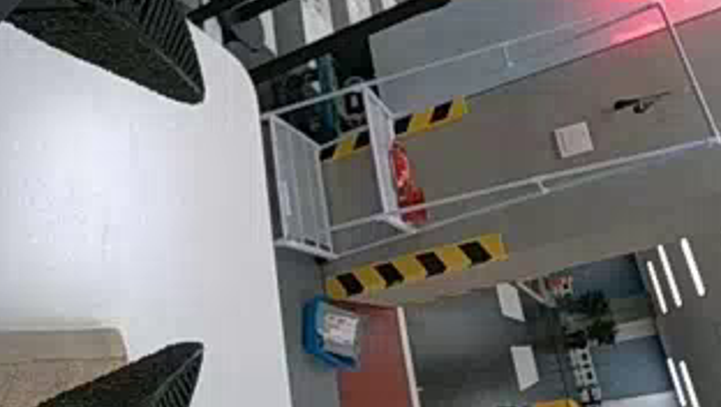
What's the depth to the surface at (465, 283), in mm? 2434mm
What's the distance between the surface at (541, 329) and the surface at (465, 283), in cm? 800cm
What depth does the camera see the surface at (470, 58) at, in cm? 225cm
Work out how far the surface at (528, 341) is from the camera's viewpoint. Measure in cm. 760cm
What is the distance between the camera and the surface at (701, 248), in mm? 6687mm
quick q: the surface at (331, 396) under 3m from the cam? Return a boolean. True
